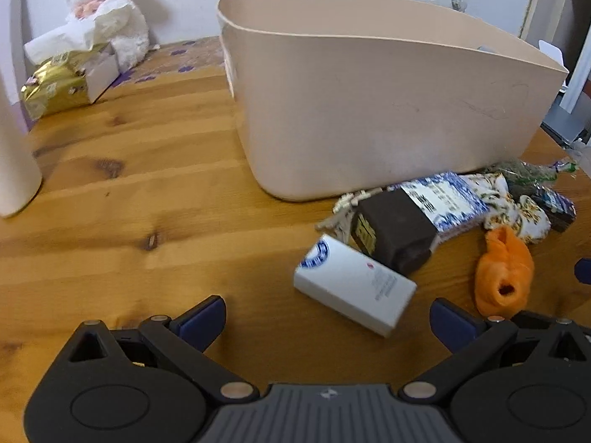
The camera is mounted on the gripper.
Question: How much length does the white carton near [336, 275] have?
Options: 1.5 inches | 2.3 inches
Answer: 2.3 inches

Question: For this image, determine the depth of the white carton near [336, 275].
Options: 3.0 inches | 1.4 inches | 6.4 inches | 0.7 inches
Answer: 6.4 inches

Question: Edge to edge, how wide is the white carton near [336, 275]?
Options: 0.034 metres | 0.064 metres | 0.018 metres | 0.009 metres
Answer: 0.034 metres

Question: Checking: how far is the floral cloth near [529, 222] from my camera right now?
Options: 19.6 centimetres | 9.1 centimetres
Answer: 19.6 centimetres

